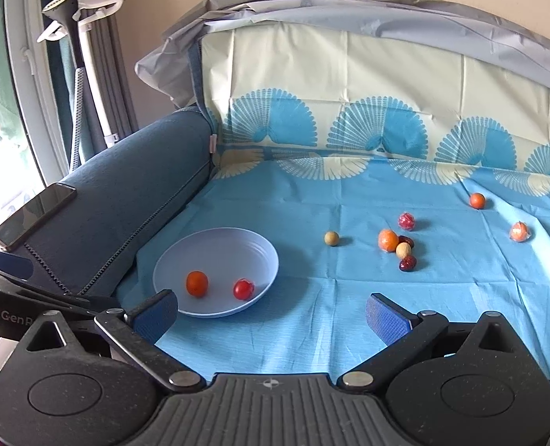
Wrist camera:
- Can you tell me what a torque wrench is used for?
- Tightening bolts to a set torque
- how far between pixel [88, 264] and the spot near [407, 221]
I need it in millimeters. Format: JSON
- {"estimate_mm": 544}
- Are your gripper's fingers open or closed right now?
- Open
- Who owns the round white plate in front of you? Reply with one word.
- Unknown
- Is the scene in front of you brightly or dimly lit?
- Brightly lit
